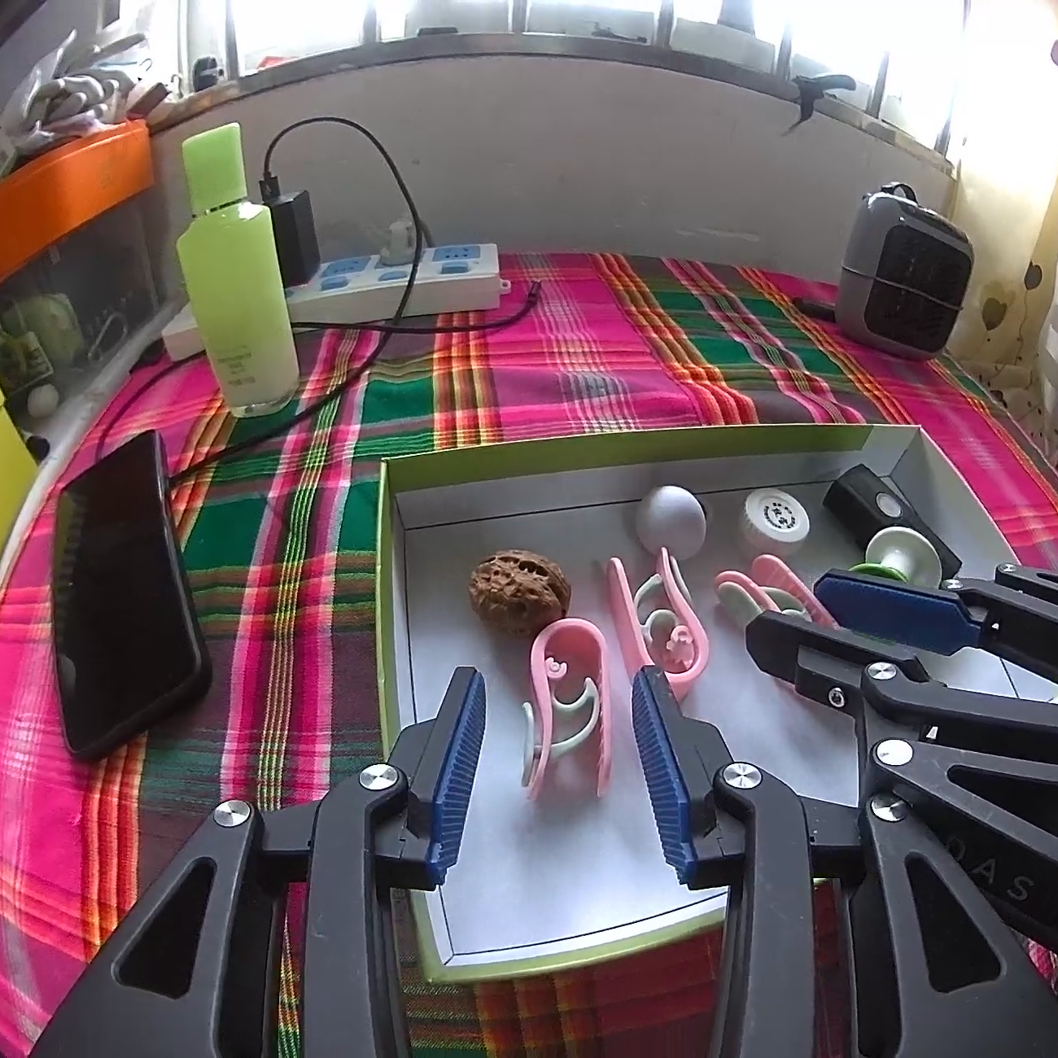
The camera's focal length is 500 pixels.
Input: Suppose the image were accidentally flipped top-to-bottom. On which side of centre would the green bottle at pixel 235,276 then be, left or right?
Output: left
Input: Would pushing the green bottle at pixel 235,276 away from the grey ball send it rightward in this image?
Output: no
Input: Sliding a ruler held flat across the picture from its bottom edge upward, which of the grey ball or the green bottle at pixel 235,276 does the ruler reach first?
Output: the grey ball
